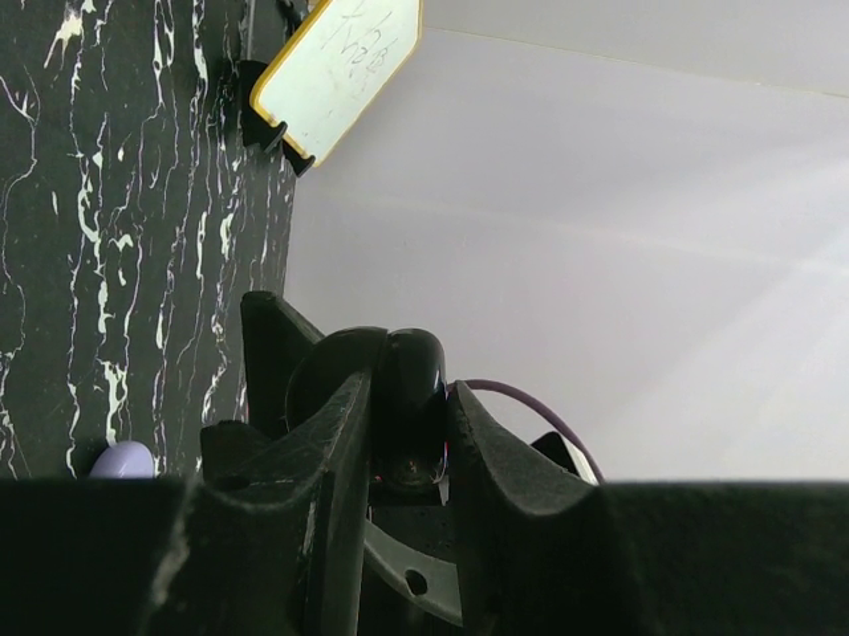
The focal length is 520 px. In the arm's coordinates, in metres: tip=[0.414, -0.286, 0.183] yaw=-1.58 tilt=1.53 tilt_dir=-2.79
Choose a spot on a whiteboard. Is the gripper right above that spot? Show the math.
Whiteboard: at (340, 65)
Going straight down, the gripper lands: left of the picture
Error right in the picture ≈ 0.054 m
Error up in the picture ≈ -0.426 m
Picture right, in the arm's axes = (cos(yaw), sin(yaw)) = (cos(-1.58), sin(-1.58)) = (-0.009, -1.000)
Picture up, in the arm's axes = (-sin(yaw), cos(yaw)) = (1.000, -0.009)
Move = error right · picture right + error up · picture up = 0.054 · (-0.009, -1.000) + (-0.426) · (1.000, -0.009) = (-0.426, -0.050) m
Target = tip + move = (0.414, -0.286) + (-0.426, -0.050) = (-0.012, -0.336) m
Distance to move = √((-0.426)² + (-0.050)²) = 0.429 m
Lined up (within 0.02 m)? 0.429 ≥ 0.02, so no
